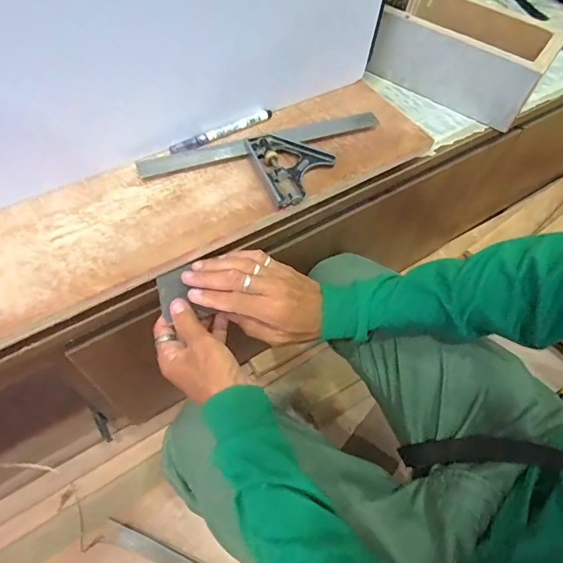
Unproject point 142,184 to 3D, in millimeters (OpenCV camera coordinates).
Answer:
(-154, -108, 461)

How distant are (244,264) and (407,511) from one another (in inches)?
11.46

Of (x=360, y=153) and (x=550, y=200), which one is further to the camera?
(x=550, y=200)

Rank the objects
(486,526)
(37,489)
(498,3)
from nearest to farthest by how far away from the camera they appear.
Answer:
(486,526) → (37,489) → (498,3)

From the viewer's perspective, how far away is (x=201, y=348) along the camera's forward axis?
0.375 meters

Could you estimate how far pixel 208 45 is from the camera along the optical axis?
22.37 inches

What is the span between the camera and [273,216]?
452 millimetres

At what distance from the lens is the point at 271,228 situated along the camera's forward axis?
1.551 feet

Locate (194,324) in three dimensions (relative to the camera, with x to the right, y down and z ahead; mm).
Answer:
(-83, 41, 397)

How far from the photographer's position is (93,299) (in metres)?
0.387

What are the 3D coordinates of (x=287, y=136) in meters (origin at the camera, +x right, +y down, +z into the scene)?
(0.008, -0.181, 0.519)

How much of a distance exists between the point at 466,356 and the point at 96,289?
39.7cm

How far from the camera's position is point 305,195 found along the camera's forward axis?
18.18 inches

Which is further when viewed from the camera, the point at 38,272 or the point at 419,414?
the point at 419,414

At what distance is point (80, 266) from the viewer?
1.306ft

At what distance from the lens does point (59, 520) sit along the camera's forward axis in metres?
0.660

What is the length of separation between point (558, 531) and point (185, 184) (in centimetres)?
46.2

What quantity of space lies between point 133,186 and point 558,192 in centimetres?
104.5

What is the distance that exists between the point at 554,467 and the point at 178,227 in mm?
432

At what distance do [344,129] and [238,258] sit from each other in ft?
0.758

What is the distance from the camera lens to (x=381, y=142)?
0.529m

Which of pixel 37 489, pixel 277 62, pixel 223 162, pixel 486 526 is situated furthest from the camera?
pixel 37 489

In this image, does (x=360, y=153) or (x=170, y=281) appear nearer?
(x=170, y=281)
